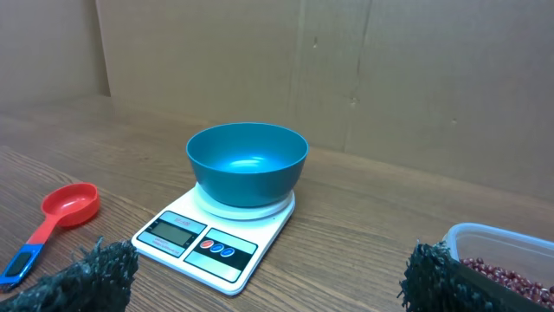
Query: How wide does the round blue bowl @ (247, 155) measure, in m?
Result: 0.136 m
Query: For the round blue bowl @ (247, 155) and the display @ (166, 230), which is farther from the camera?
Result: the round blue bowl
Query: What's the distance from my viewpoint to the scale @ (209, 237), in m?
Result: 0.338 m
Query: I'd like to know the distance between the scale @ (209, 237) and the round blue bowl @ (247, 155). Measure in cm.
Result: 16.7 cm
